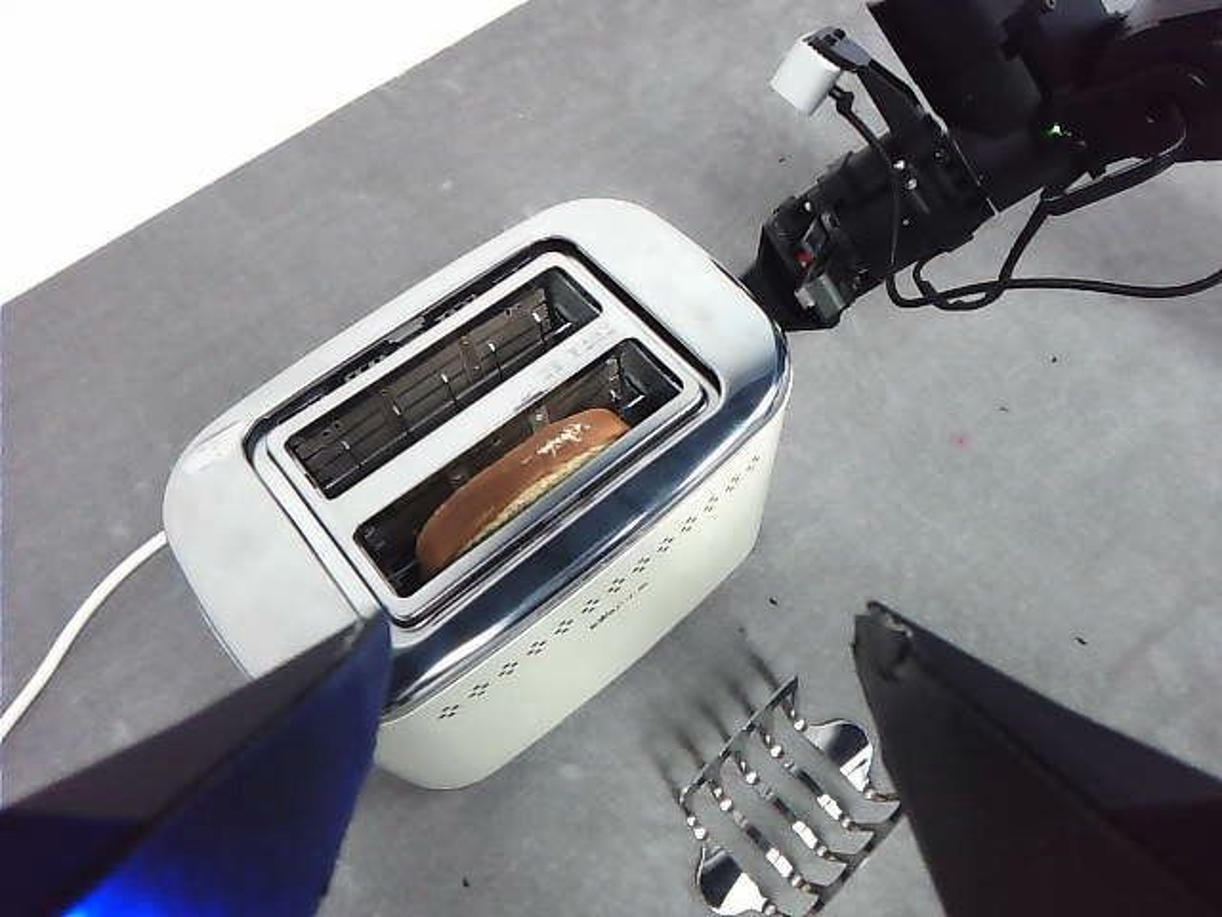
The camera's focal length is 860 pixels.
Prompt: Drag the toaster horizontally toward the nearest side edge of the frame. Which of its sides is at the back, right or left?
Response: Right

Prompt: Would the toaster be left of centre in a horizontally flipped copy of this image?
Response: No

